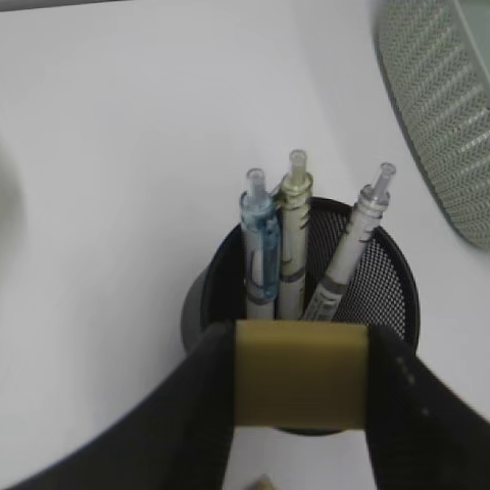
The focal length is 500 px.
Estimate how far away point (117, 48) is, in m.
0.29
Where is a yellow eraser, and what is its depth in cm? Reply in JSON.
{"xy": [299, 375], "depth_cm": 10.9}
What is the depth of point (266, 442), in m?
0.26
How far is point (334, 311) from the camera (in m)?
0.21
